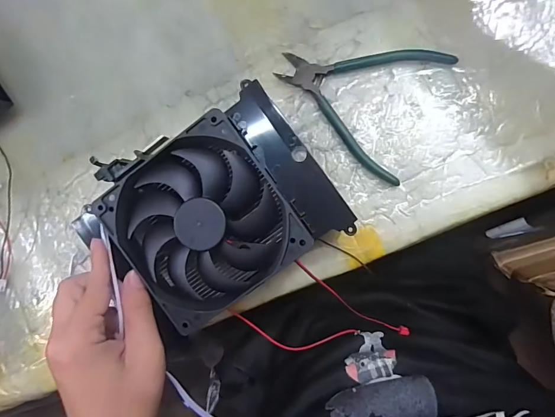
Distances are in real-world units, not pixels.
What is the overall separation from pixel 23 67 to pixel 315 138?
12.42 inches

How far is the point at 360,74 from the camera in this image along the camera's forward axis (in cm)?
32.7

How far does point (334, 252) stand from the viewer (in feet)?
1.079

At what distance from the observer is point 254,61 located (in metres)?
0.342

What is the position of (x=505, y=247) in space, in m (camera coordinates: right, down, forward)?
(0.405, 0.069, 0.642)

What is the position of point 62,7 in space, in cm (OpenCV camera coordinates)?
(-21.8, -20.3, 36.5)

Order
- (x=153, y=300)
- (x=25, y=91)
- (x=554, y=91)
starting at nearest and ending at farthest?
(x=153, y=300) → (x=554, y=91) → (x=25, y=91)

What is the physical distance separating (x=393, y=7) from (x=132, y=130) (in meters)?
0.271

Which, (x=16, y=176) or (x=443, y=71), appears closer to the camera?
(x=443, y=71)

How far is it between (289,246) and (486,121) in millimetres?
204

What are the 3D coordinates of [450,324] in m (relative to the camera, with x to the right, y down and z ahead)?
(0.210, 0.141, 0.439)

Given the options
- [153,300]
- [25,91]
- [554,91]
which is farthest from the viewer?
[25,91]

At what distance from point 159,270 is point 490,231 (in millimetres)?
723

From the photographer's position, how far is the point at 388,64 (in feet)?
1.056

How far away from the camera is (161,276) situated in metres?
0.270

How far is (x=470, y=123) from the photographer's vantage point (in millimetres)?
310

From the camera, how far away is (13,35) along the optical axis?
1.254ft

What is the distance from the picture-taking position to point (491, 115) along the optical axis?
0.307m

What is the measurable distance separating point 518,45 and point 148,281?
35.5 cm

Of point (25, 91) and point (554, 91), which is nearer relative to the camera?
point (554, 91)

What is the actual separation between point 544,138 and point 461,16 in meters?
0.124

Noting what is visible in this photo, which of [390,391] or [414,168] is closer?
[390,391]

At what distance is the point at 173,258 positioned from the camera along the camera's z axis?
0.884 feet
